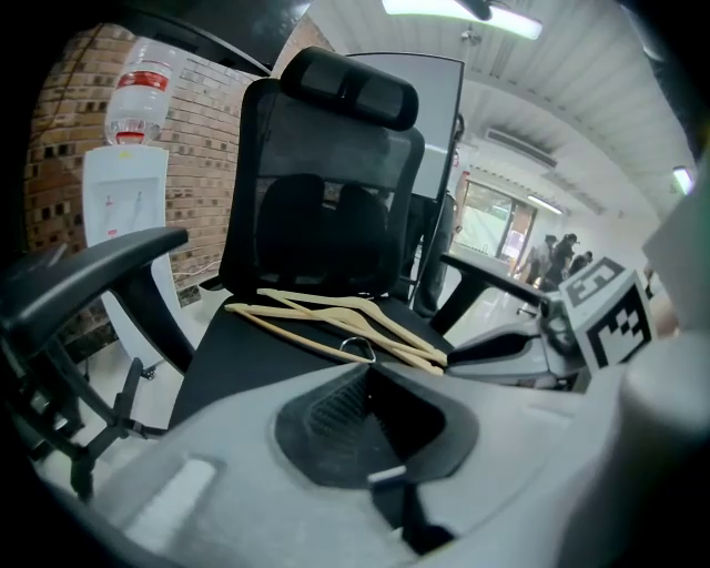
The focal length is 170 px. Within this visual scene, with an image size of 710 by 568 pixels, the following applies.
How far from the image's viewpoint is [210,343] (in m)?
0.196

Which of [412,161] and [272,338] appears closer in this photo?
[272,338]

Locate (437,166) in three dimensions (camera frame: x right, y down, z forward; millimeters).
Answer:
(348, -531, 636)

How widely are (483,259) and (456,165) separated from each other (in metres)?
3.703

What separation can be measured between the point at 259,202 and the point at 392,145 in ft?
1.194

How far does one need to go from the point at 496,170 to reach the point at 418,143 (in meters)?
4.993

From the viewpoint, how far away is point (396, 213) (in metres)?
0.430

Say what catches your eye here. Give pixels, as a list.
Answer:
- white water dispenser (123, 188)
- wooden hangers (325, 317)

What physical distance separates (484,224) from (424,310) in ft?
15.907

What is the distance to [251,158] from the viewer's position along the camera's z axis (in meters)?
0.261

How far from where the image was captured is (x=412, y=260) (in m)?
1.091

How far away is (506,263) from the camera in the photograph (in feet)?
11.946

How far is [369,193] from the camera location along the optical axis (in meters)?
0.389

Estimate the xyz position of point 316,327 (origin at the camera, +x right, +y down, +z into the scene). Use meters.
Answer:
(-0.086, 0.087, 0.312)

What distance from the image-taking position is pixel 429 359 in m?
0.275

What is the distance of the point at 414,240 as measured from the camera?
3.442 ft

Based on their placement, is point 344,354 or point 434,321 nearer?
point 344,354

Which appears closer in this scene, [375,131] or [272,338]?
[272,338]
